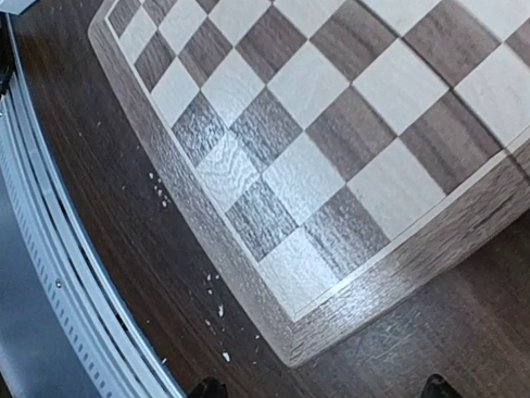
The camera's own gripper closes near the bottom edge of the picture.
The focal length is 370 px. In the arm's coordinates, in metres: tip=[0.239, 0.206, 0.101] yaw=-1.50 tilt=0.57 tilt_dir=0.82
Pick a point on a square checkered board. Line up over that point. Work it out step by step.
Square checkered board: at (333, 82)
Where the gripper would land: (382, 322)
Gap right in the picture: about -0.019 m
Gap up in the picture: about 0.104 m
Picture right, in the arm's axes = (cos(yaw), sin(yaw)) = (cos(-1.50), sin(-1.50)) = (0.071, -0.997)
Picture up, in the arm's axes = (-sin(yaw), cos(yaw)) = (0.997, 0.071)
Move = gap right * picture right + gap up * picture up = -0.019 * (0.071, -0.997) + 0.104 * (0.997, 0.071) = (0.102, 0.026) m
Goal = tip + move = (0.239, 0.206) + (0.102, 0.026) = (0.341, 0.232) m
Distance to move = sqrt(0.102^2 + 0.026^2) = 0.105 m
Lined up before the move (within 0.02 m)? 0.105 >= 0.02, so no
